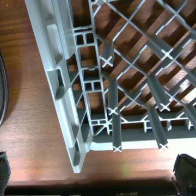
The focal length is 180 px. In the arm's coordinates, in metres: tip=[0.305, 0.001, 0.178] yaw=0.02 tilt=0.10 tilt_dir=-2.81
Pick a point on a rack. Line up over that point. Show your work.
Rack: at (83, 81)
Spot straight below the gripper: (105, 65)
Gap right in the image ≈ -0.030 m
Gap up in the image ≈ -0.020 m
Image right, in the arm's axes = (cos(yaw), sin(yaw)) = (cos(0.02), sin(0.02)) = (1.000, 0.020)
Image up, in the arm's axes = (-sin(yaw), cos(yaw)) = (-0.020, 1.000)
Move = gap right * image right + gap up * image up = -0.030 * (1.000, 0.020) + (-0.020) * (-0.020, 1.000) = (-0.030, -0.021) m
New position = tip + move = (0.305, 0.001) + (-0.030, -0.021) = (0.275, -0.020) m
Length of the move = sqrt((-0.030)^2 + (-0.021)^2) = 0.037 m
Lined up before the move (within 0.02 m)? 0.037 >= 0.02, so no
